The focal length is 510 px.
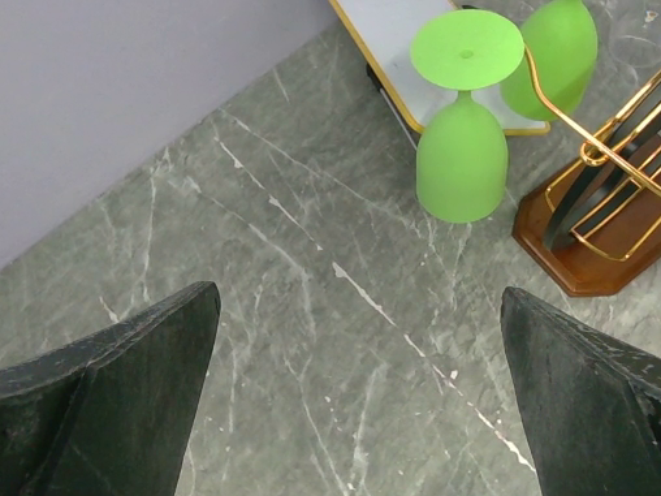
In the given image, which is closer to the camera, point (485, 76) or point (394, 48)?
point (485, 76)

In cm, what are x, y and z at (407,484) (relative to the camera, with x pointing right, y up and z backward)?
(7.3, -22.1, -47.5)

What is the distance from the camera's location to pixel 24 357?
22.94 inches

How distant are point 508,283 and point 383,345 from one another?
0.486 feet

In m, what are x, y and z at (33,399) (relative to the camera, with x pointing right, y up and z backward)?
(-0.040, -0.021, -0.072)

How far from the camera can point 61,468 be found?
0.253 feet

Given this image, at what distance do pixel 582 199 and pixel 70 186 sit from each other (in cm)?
55.4

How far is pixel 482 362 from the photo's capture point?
50.5 cm

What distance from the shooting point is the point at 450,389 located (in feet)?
1.643

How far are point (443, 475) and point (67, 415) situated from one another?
0.460 meters

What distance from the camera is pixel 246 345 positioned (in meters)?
0.549

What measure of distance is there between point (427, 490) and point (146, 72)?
0.523 metres

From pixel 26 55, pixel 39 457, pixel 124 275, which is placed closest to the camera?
pixel 39 457

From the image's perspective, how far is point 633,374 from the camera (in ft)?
0.269

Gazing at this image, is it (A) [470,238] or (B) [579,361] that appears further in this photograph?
(A) [470,238]

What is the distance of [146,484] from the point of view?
10.6 centimetres

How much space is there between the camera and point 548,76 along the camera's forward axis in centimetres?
43.3

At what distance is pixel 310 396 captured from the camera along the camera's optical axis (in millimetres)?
520

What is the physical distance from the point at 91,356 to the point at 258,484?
0.453 meters

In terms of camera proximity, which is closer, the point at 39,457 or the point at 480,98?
the point at 39,457

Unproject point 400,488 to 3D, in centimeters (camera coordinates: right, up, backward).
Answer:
(6.5, -22.4, -47.5)

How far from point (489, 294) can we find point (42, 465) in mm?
502

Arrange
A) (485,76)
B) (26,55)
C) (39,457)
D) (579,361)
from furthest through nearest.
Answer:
(26,55)
(485,76)
(579,361)
(39,457)
